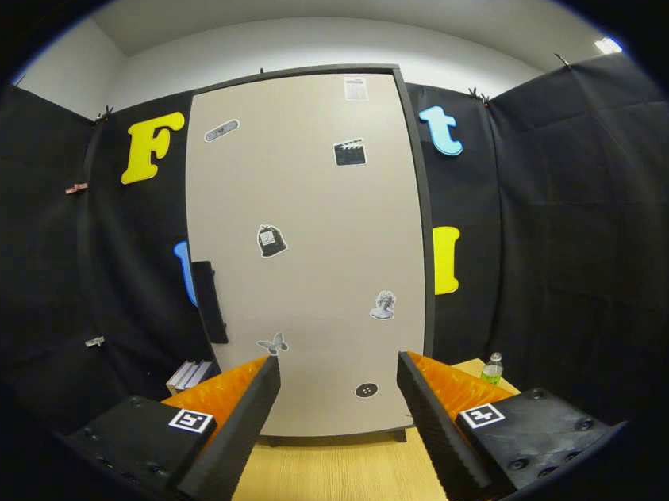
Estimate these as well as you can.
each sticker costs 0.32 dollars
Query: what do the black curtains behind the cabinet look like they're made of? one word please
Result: fabric
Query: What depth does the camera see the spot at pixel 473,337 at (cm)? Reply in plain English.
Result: The spot at pixel 473,337 sits 105.4 centimeters from the camera.
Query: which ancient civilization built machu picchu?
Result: machu picchu was built by the inca.
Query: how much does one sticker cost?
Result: each sticker costs 0.32 dollars.
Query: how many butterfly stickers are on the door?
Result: just one
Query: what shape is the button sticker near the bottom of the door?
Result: the button sticker is a rounded oval.
